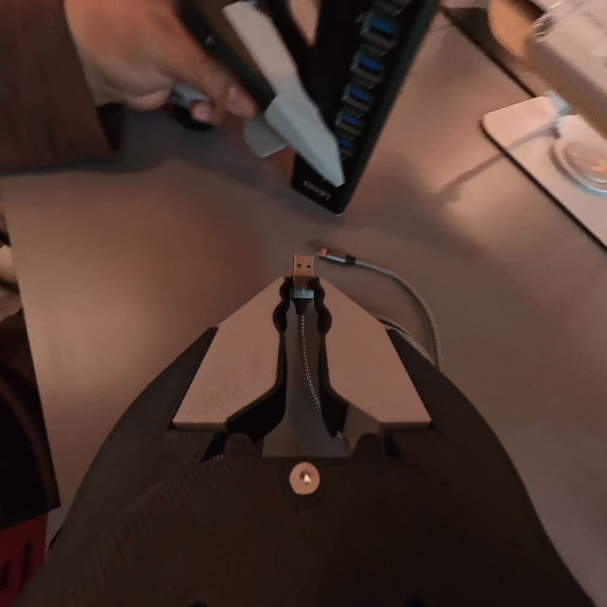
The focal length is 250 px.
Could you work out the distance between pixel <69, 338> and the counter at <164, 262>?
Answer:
7 cm
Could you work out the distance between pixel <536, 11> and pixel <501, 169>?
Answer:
12 cm
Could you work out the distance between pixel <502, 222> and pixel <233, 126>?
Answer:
27 cm
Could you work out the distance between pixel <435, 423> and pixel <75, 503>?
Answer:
8 cm
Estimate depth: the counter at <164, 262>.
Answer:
17 cm
